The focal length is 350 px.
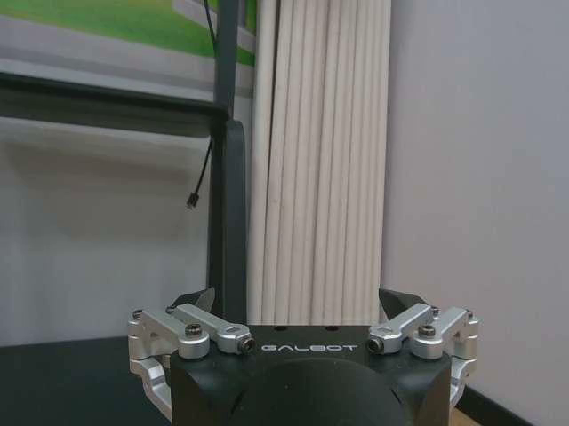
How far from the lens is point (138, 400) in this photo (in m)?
0.58

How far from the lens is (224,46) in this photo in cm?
75.2

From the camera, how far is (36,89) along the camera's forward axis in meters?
0.50

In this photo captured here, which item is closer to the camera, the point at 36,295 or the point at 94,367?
the point at 94,367

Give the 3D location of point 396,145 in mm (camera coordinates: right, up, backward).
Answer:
(312, 190, -923)

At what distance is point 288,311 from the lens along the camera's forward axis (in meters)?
0.85

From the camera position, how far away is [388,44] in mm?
911

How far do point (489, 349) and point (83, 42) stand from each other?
1081 millimetres

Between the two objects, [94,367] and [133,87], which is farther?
[133,87]

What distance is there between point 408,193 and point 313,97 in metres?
0.34

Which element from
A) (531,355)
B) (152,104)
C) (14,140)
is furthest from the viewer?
(14,140)

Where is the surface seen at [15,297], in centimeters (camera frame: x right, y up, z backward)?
(-57.6, -17.8, -75.6)

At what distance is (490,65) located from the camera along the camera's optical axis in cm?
69.9

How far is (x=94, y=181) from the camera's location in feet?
2.62

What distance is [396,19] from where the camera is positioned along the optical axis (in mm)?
930

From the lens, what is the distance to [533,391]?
2.036ft

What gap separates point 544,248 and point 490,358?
0.25 m

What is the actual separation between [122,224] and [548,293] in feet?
2.89

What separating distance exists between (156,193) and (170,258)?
16.8 cm

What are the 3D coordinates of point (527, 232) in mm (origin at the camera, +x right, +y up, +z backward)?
(454, -31, -630)

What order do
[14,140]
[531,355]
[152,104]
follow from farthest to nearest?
[14,140] > [531,355] > [152,104]

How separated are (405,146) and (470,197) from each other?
0.23 metres

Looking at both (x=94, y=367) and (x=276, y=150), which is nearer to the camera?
(x=94, y=367)
